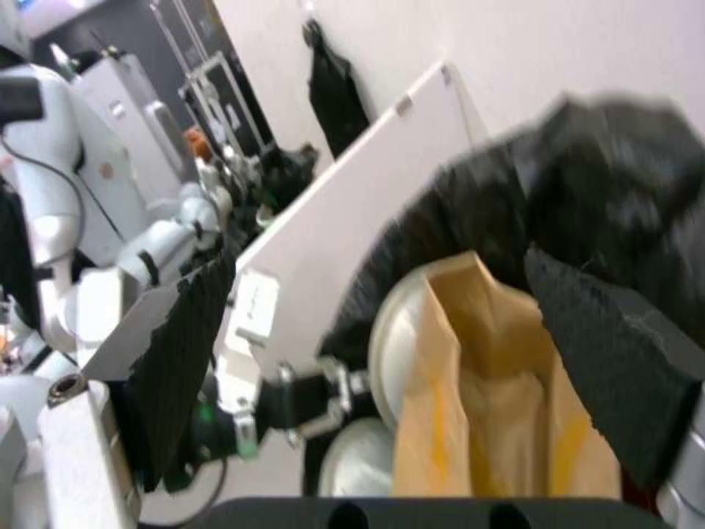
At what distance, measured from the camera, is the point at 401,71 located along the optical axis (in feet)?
3.33

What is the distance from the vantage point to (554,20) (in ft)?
2.19

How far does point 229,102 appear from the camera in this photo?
246.7 cm

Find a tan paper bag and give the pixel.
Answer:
(499, 382)

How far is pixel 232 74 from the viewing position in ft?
7.99

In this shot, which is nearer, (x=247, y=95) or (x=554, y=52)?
(x=554, y=52)

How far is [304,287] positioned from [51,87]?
0.65 m

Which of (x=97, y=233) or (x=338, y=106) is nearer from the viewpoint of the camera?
(x=97, y=233)

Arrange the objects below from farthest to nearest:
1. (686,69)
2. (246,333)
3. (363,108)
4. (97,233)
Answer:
(363,108) > (97,233) > (686,69) > (246,333)

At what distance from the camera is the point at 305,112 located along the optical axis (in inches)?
60.32

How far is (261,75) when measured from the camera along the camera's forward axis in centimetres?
168.9

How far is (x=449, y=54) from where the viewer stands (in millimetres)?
873

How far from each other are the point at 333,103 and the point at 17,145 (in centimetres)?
84.3

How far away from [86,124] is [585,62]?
113.1 cm

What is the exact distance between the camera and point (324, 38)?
1.20m

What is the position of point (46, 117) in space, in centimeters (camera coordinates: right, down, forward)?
(-66.1, -24.0, 76.8)

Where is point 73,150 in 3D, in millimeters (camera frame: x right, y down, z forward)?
(-657, -202, 835)

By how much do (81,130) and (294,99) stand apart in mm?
854
